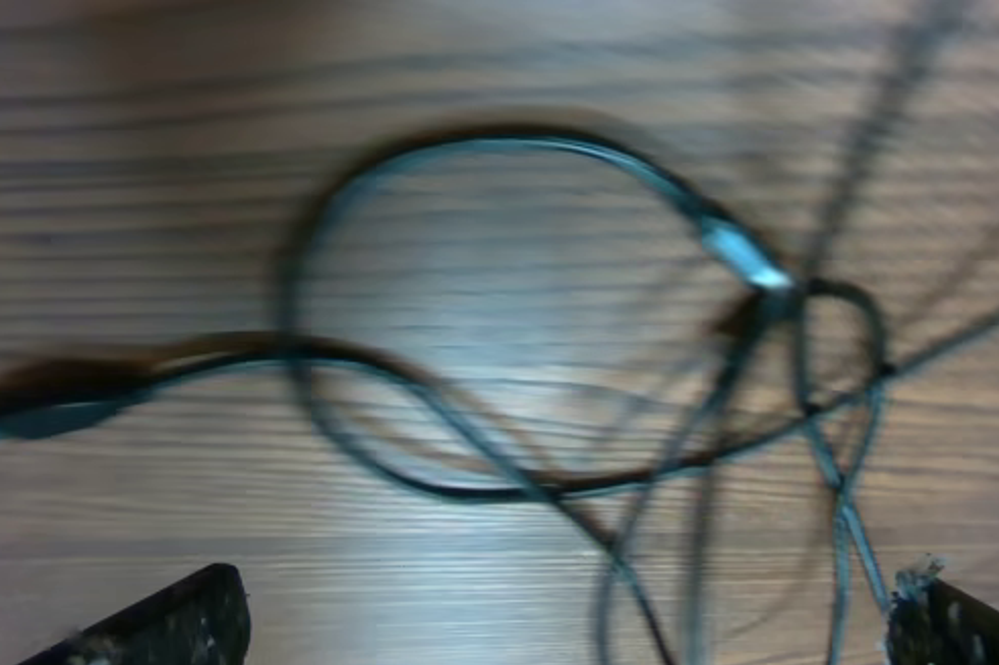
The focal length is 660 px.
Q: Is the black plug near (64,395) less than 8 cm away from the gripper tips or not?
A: No
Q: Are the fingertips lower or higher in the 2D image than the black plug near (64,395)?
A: Lower
